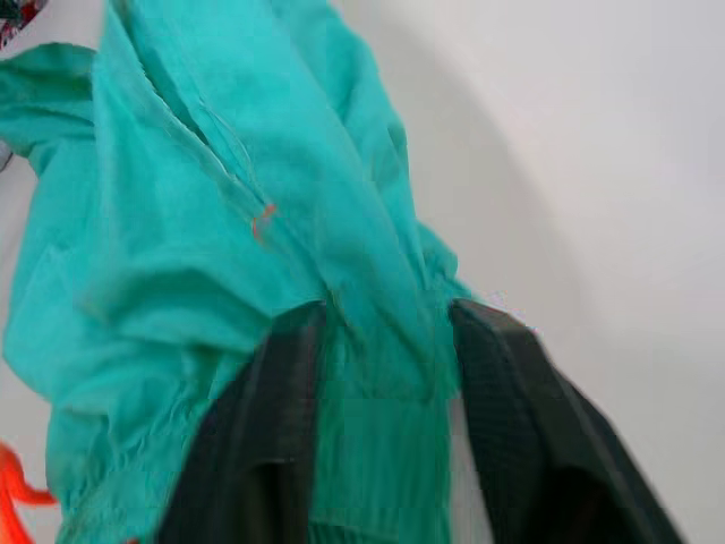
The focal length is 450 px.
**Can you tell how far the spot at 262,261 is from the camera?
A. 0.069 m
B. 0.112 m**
B

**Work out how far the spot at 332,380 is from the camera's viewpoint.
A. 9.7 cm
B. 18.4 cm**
A

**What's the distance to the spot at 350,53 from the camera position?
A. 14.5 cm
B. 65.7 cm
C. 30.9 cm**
A

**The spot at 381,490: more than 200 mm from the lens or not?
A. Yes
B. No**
B

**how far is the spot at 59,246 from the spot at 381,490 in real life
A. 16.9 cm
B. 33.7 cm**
A

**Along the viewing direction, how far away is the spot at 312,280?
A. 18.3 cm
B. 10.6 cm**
B

